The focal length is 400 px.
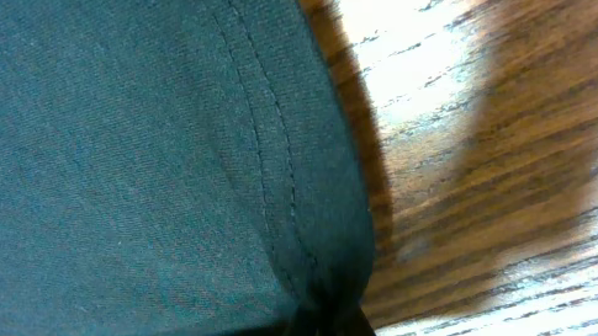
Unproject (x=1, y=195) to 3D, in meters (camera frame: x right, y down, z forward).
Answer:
(-0.072, 0.007, 0.102)

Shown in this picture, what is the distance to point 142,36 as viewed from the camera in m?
0.08

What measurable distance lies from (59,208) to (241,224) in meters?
0.05

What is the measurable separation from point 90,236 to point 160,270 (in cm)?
1.9

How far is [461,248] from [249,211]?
4.4 cm

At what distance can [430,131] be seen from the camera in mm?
70

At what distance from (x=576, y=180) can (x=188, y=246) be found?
8.0cm

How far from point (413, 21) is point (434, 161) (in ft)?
0.08

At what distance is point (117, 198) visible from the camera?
9.4cm

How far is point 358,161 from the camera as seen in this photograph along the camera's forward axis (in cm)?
7.7

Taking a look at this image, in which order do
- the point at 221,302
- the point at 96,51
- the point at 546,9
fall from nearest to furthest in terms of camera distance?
the point at 546,9 < the point at 96,51 < the point at 221,302

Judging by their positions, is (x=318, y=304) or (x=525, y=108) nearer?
(x=525, y=108)

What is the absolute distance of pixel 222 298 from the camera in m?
0.10

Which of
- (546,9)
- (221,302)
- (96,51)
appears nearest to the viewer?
(546,9)

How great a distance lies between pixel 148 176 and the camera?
0.09 metres

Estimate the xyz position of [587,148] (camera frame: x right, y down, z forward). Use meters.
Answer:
(0.047, -0.003, 0.062)

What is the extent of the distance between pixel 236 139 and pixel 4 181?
0.06 m

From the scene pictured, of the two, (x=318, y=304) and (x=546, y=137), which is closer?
(x=546, y=137)

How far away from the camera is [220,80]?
76 mm

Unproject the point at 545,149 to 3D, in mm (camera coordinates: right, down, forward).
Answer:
(42, -3, 64)

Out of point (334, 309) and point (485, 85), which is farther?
point (334, 309)

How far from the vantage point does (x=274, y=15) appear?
6.9cm

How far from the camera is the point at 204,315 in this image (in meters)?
0.10
